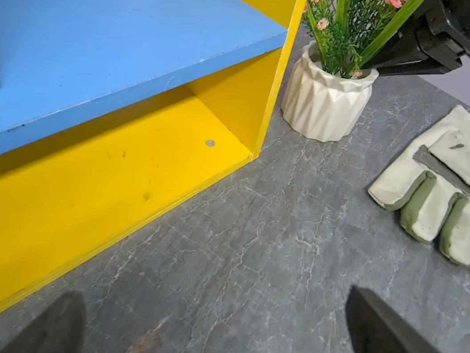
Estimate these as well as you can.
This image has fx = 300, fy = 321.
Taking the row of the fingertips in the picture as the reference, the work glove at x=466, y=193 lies above it.
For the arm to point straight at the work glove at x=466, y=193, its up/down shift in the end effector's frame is 108 millimeters down.
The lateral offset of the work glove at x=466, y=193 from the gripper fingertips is 274 millimeters to the right.
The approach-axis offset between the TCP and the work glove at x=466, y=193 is 200 millimeters.
